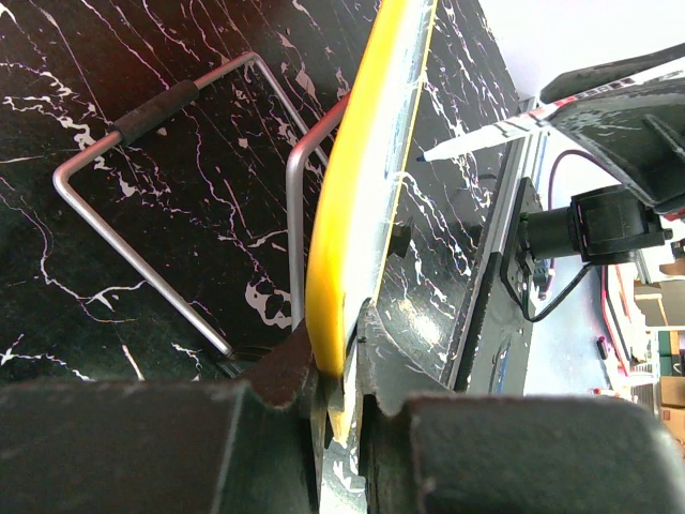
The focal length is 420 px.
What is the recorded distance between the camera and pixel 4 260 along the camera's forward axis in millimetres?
155

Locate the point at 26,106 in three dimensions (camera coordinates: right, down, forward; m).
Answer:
(-0.129, -0.063, 0.167)

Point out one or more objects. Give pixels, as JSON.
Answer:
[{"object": "wire stand", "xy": [161, 97]}]

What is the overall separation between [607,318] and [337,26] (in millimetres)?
792

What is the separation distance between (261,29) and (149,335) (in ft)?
0.669

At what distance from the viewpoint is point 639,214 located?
17.22 inches

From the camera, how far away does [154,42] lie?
212 mm

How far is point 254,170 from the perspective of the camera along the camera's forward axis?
248mm

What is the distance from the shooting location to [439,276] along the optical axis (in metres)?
0.391

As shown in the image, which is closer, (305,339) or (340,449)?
(305,339)

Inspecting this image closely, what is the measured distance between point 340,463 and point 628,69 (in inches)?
10.22

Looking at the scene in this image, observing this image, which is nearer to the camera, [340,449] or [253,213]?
[253,213]

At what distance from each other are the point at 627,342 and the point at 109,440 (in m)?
1.170

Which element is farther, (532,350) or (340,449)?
(532,350)

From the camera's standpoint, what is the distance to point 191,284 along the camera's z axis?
8.20 inches

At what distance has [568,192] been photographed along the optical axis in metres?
0.790

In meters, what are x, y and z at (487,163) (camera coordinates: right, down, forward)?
(0.179, -0.122, 0.519)

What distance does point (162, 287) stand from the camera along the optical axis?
0.197 m
